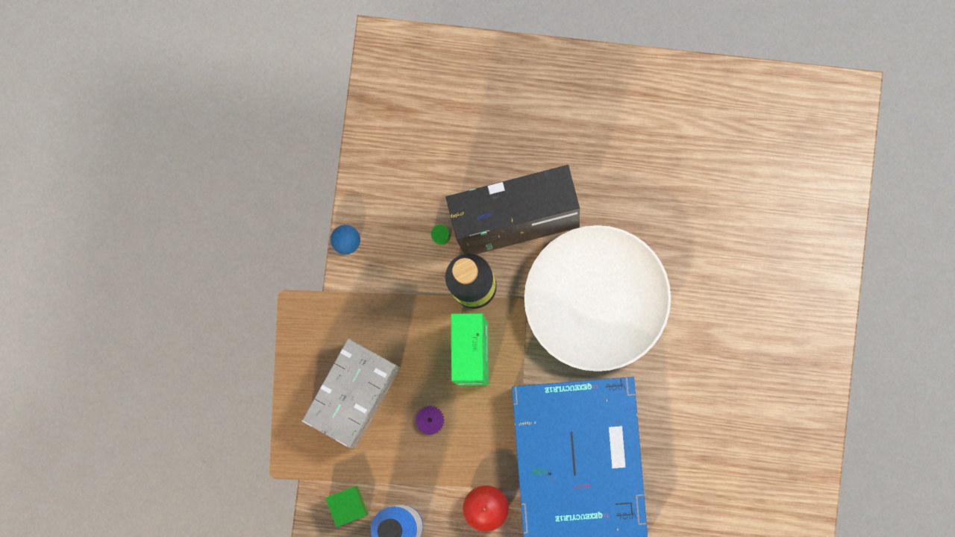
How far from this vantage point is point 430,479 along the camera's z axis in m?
2.720

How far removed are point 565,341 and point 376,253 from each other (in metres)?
0.280

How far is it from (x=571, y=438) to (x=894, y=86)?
1.314 metres

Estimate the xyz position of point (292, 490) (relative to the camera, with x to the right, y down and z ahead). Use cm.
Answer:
(-32.9, 39.4, 366.1)

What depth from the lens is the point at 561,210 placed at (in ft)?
8.307

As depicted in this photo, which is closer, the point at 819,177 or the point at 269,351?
the point at 819,177

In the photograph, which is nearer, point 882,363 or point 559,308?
point 559,308

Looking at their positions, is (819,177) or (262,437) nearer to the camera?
(819,177)

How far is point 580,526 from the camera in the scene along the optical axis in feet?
8.677

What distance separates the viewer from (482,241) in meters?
2.616

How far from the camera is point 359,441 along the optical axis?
2.723 m

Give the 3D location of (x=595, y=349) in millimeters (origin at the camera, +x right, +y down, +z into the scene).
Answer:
(156, 107, 2714)

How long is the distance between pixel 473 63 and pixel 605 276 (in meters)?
0.337

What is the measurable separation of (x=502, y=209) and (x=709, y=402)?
0.411 metres

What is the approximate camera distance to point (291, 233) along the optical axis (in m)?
3.704

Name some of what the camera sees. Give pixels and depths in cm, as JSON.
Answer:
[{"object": "cap", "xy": [440, 235], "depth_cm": 272.2}, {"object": "box", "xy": [351, 394], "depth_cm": 265.9}]

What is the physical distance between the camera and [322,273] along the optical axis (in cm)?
369.4

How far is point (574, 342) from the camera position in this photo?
271.8cm
